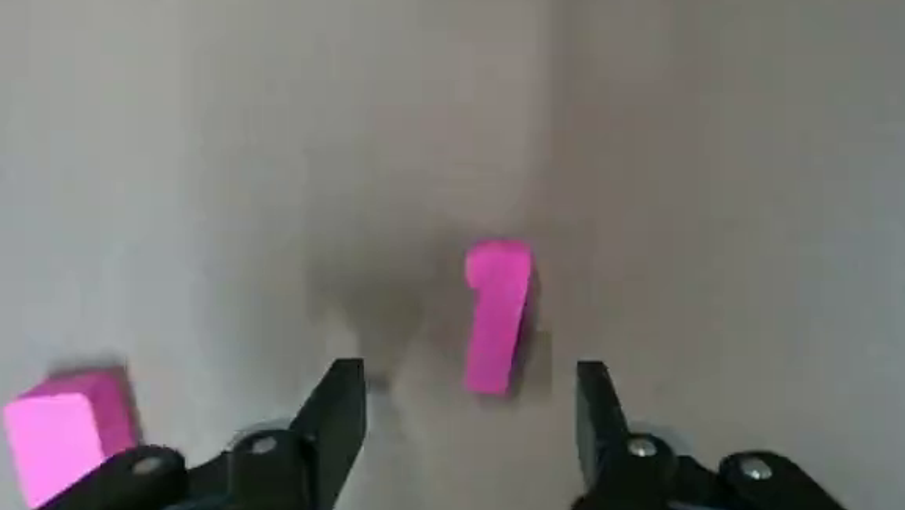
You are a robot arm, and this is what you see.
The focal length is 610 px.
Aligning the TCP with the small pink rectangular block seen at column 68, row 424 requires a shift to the left.
